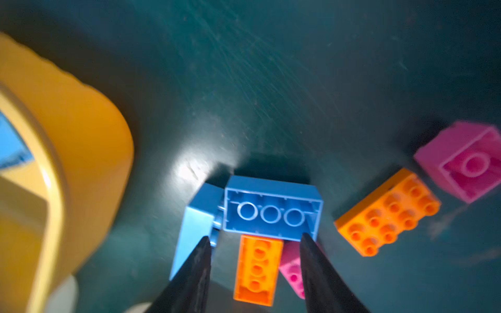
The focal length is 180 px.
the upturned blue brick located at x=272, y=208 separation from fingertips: 3.6 centimetres
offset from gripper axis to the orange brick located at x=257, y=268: 0.6 centimetres to the right and 6.7 centimetres down
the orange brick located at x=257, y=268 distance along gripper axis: 2.7 centimetres
